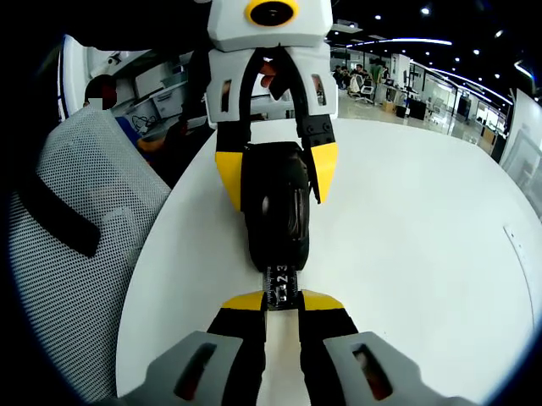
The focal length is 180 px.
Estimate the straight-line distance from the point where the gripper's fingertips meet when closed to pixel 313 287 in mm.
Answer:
26

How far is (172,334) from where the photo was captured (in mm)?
102

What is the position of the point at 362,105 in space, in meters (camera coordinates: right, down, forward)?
(2.008, -2.442, 3.403)

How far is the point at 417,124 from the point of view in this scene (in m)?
2.766

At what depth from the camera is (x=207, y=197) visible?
22.5 centimetres

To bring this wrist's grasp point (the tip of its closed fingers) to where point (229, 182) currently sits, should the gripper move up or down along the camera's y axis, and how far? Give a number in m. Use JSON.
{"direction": "up", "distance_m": 0.081}

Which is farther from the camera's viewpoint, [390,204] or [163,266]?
[390,204]

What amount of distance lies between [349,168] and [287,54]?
0.629 feet

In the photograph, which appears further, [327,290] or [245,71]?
[327,290]

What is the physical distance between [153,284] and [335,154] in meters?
0.205

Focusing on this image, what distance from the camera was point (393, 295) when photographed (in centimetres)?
11.6

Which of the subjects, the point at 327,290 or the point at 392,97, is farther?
the point at 392,97

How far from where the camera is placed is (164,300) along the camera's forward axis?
125mm

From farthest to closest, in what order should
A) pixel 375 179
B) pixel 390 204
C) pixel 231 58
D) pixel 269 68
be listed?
pixel 375 179 → pixel 390 204 → pixel 269 68 → pixel 231 58

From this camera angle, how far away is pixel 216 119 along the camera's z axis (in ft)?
0.368

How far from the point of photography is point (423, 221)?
166mm

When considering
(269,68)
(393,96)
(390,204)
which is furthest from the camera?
(393,96)

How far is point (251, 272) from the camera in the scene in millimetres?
146

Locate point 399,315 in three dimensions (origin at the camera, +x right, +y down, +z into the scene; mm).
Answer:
(98, 87, 101)

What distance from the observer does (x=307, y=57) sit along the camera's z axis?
0.096 meters

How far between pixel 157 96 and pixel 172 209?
4.396 feet

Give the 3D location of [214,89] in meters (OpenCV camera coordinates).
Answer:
(-0.045, -0.085, 0.102)

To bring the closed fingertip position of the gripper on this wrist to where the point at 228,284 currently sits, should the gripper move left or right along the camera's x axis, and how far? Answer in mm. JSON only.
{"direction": "left", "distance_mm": 46}

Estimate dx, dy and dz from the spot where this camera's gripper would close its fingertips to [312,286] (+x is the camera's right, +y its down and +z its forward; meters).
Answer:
(0.024, 0.001, 0.008)

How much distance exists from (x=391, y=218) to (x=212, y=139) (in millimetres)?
399

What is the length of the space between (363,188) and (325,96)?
141 mm

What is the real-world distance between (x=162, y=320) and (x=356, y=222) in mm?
214
